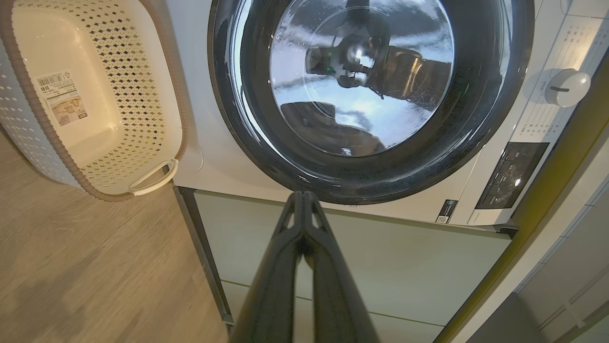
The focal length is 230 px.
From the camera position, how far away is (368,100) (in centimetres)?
41.5

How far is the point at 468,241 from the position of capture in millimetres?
496

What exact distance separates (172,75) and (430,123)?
0.481 metres

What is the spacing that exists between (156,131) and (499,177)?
2.217 ft

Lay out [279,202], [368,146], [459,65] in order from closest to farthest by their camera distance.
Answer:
[459,65] → [368,146] → [279,202]

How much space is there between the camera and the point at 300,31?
383 millimetres

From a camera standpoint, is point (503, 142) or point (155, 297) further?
point (155, 297)

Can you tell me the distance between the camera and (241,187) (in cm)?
57.1

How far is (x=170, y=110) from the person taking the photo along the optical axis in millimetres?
458

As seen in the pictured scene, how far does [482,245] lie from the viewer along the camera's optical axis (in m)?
0.493

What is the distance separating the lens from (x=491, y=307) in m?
0.568

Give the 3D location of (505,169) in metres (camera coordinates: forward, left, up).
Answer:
(0.413, -0.366, -0.006)

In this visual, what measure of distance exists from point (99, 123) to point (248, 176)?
30.6cm

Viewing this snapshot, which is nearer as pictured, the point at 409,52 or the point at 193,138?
the point at 409,52

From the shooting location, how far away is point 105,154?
0.436 m

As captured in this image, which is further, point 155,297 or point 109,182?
point 155,297

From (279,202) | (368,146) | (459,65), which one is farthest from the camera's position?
(279,202)

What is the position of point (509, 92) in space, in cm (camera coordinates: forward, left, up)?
(33.0, -30.2, 10.9)

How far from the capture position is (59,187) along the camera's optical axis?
37.9cm

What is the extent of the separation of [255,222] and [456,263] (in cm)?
50.4

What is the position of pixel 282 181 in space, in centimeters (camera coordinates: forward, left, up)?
(47.2, 4.3, -3.1)

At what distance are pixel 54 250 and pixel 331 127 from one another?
0.537 meters

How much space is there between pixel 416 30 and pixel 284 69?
0.220 meters
